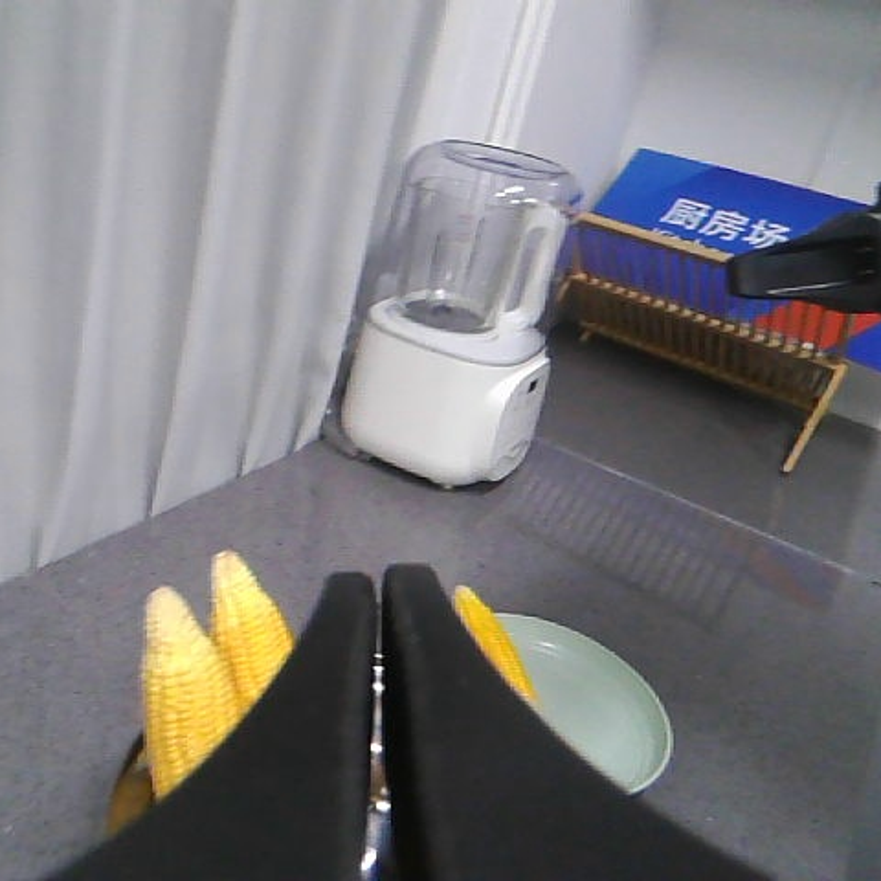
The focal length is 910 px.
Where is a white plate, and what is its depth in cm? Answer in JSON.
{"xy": [599, 702], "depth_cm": 74.4}
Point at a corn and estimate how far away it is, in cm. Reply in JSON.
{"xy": [492, 634], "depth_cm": 72.4}
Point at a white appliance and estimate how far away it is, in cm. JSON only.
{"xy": [443, 399], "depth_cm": 98.8}
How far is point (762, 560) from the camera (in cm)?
103.0
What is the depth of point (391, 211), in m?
1.010
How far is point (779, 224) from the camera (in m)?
1.454
